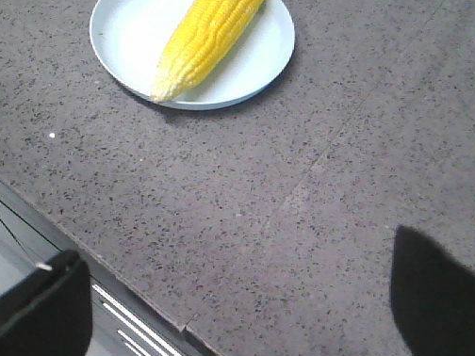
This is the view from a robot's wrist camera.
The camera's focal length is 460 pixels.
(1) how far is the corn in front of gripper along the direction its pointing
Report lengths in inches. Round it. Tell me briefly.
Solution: About 13 in, forward only.
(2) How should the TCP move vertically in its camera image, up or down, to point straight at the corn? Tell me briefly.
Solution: Up, in its own frame.
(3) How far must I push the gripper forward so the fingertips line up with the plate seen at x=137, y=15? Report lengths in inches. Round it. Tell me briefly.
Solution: The plate: 15 in.
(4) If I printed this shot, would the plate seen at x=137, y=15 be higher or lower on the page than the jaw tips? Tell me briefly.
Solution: In the shot, the plate seen at x=137, y=15 appears higher than the jaw tips.
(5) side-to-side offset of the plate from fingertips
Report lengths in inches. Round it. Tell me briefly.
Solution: It's 4 in left.
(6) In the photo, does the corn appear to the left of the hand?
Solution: Yep
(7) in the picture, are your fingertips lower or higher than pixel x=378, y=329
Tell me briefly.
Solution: In the picture, the fingertips appear higher than pixel x=378, y=329.
